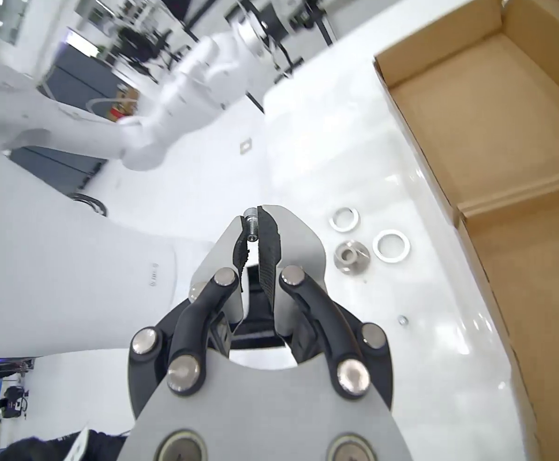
what is distance of pixel (191, 28) to the camera
Tell me briefly.
Answer:
Around 64.8 centimeters.
Tell me the distance between the camera and pixel (395, 302). Answer in a sentence.
Answer:
Pixel (395, 302) sits about 32.0 centimeters away.
Checking: how far is pixel (395, 302) from pixel (190, 244)? Tell me briefly.
Answer:
Straight line: 38.6 centimeters.
Looking at this photo, what's the depth of pixel (471, 342)? Answer in a sentence.
Answer:
It's about 26.0 centimeters away.
What depth does the camera see pixel (190, 244) at? Tell me briefly.
Answer:
46.4 centimeters from the camera.
What's the depth of pixel (377, 81) in this frame? Tell me briefly.
Answer:
Somewhere near 44.1 centimeters.
Depth reading at pixel (298, 318)? Answer in a sentence.
Answer:
It's 8.6 centimeters away.
what is distance between pixel (191, 28) and pixel (298, 318)
Answer in a sentence.
Answer:
They're about 92.1 centimeters apart.
